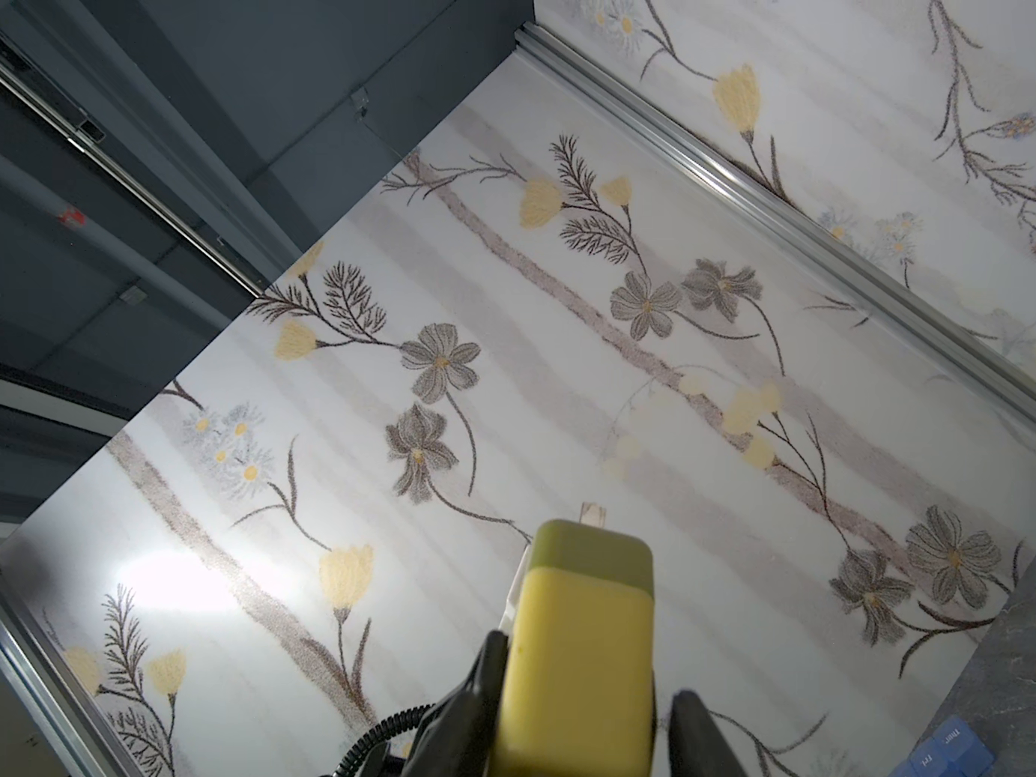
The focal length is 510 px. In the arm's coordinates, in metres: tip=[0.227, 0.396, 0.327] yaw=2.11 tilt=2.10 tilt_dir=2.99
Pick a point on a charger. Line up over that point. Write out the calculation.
Charger: pixel (577, 669)
Going straight down, the gripper lands: below the image
Offset right in the image ≈ 0.008 m
Offset up in the image ≈ -0.013 m (as if seen from straight overhead; perspective puts the point's pixel above the landing spot)
Image right, in the arm's axes = (cos(yaw), sin(yaw)) = (cos(2.11), sin(2.11)) = (-0.513, 0.858)
Image up, in the arm's axes = (-sin(yaw), cos(yaw)) = (-0.858, -0.513)
Move = offset right × image right + offset up × image up = 0.008 × (-0.513, 0.858) + (-0.013) × (-0.858, -0.513) = (0.007, 0.014) m
Goal = tip + move = (0.227, 0.396) + (0.007, 0.014) = (0.234, 0.410) m
Distance to move = √(0.007² + 0.014²) = 0.016 m
Lined up already (within 0.02 m)? 0.016 < 0.02, so yes
